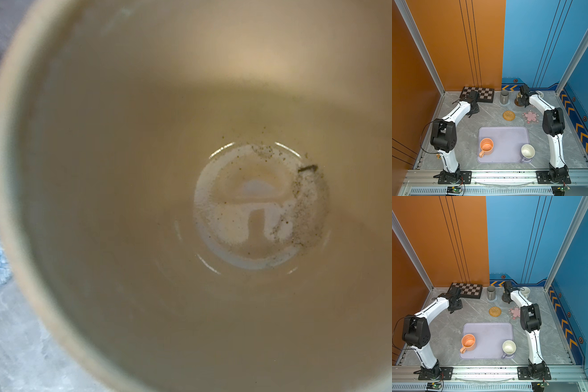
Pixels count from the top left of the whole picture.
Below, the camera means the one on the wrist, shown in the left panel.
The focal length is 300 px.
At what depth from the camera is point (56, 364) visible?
0.164 meters

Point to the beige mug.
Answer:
(241, 90)

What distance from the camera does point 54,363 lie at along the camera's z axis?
0.164 metres

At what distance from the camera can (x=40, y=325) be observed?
167mm

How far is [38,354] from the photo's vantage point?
0.166m

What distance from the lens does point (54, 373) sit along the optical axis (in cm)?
16.3

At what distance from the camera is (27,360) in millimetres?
166
